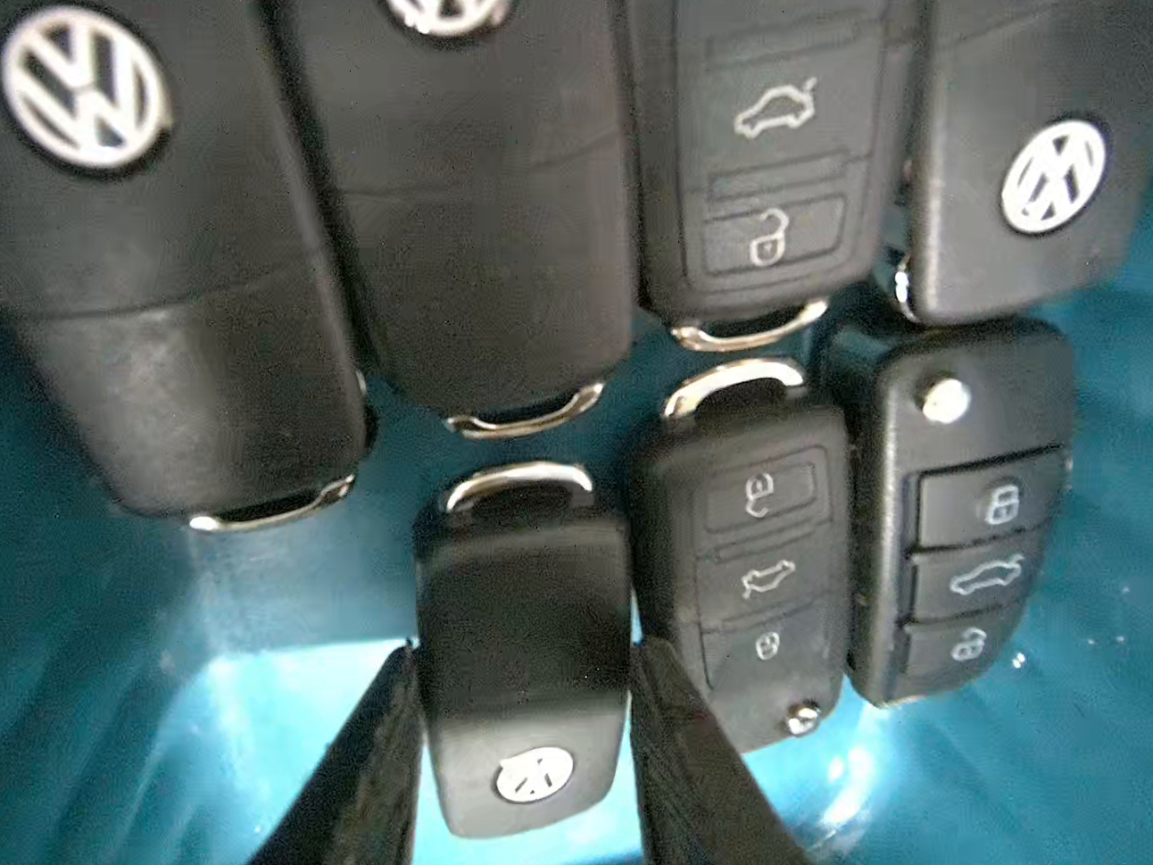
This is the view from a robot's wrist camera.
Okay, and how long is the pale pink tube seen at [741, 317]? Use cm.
I'd need a view that shows the pale pink tube, and this one doesn't.

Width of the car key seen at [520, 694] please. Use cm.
3.0 cm

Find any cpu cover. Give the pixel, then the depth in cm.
I can't tell, because I don't see any cpu cover.

